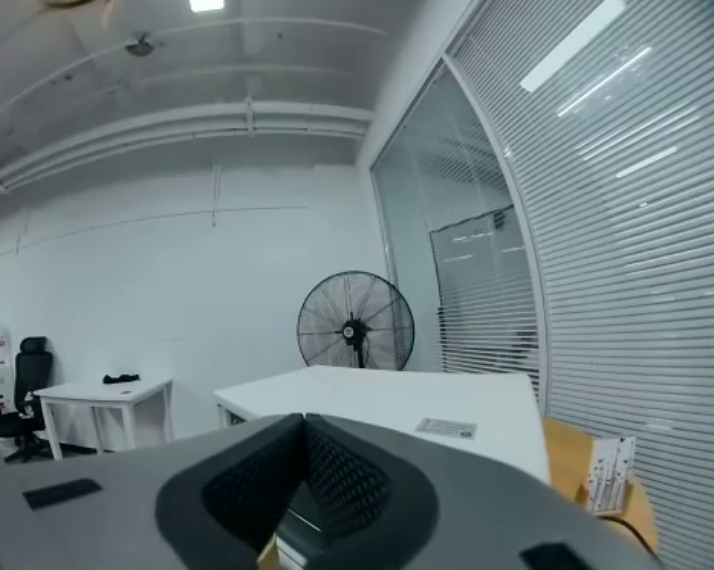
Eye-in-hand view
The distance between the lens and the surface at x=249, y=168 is 1.7 meters.
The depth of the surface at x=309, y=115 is 1.5 meters.
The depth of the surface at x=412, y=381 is 0.3 meters.
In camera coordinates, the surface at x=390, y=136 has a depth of 1.4 meters.
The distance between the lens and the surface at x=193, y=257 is 1.5 meters.
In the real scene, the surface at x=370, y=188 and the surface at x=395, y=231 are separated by 0.5 meters, point to point.
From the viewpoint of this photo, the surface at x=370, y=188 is 1.8 meters away.
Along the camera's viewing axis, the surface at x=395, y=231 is 1.6 meters out.
